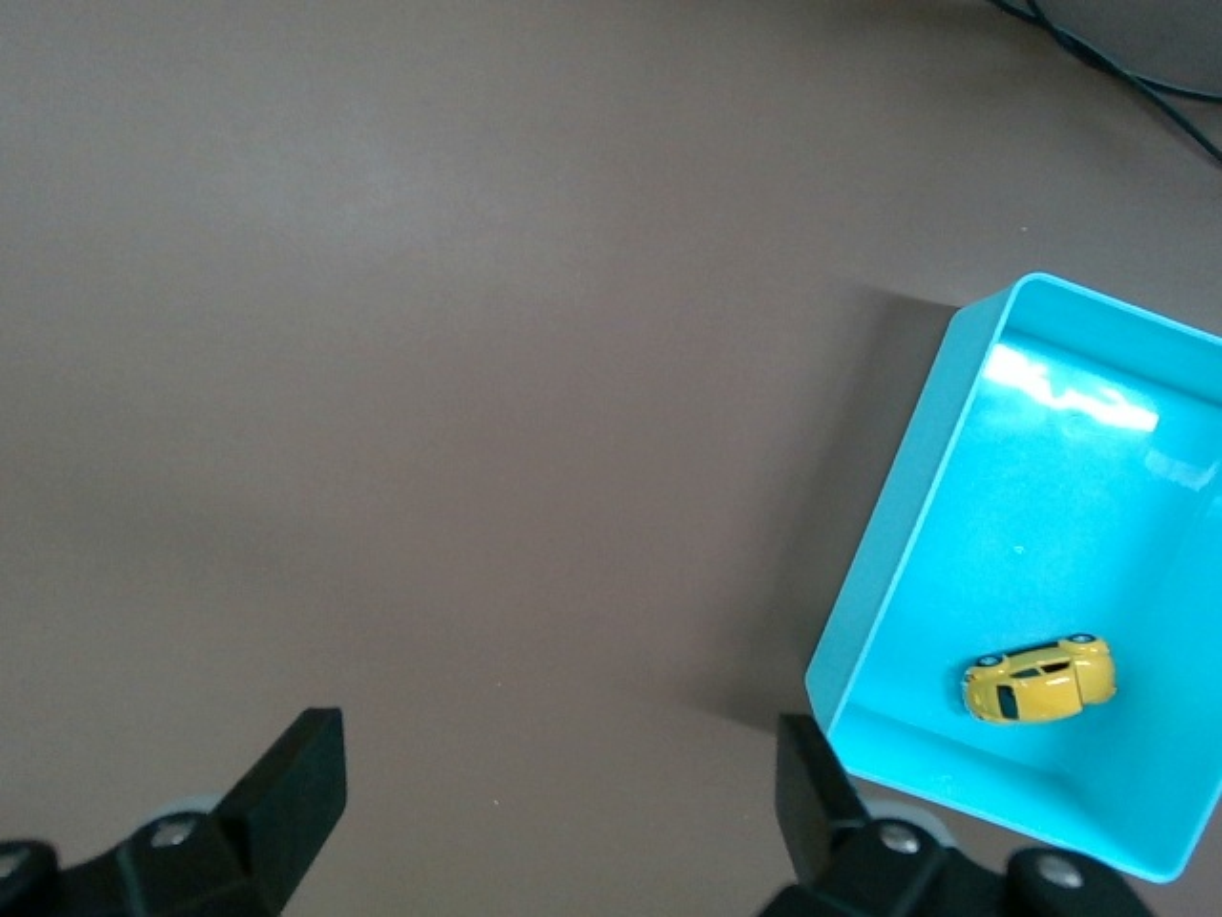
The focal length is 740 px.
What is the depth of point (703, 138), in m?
0.516
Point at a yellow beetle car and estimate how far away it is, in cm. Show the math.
Pixel: (1041, 682)
Opposite edges: (965, 701), (1113, 665)
Span in the image = √((1113 - 965)² + (701 - 665)²) = 152 px
Real span ≈ 10.3 cm
Distance from the camera = focal length × real span / span in the image = 740 × 10.3 / 152 = 50.1 cm
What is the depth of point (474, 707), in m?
0.568
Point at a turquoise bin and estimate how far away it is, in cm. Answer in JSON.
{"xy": [1051, 507], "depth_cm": 53.5}
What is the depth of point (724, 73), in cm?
51.1
